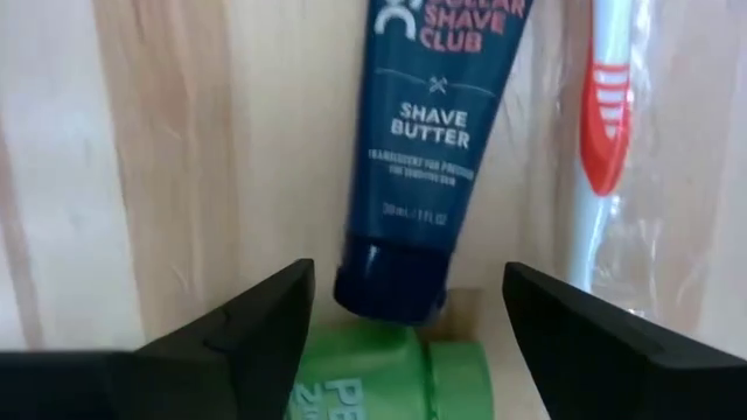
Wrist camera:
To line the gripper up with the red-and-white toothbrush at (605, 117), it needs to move 4.7 centimetres to the right.
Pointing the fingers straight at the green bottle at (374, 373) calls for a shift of 1.1 centimetres to the left and 2.0 centimetres down.
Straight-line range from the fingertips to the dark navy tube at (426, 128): 4.2 centimetres.
